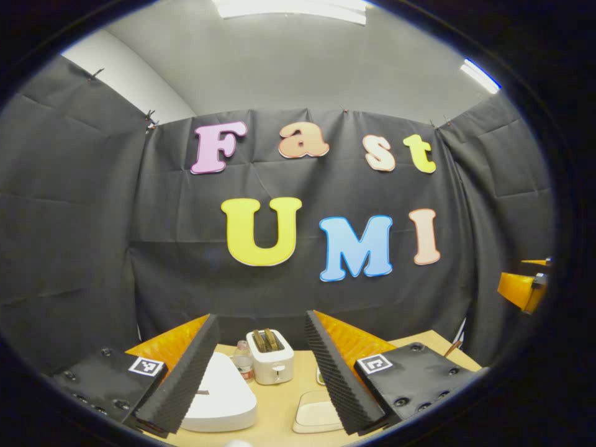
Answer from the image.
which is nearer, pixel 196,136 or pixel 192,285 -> pixel 192,285
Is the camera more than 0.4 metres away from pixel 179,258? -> Yes
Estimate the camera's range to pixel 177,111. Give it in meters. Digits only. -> 1.857
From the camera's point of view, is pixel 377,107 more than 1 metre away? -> Yes
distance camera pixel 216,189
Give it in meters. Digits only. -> 0.882
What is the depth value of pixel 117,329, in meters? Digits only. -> 0.504
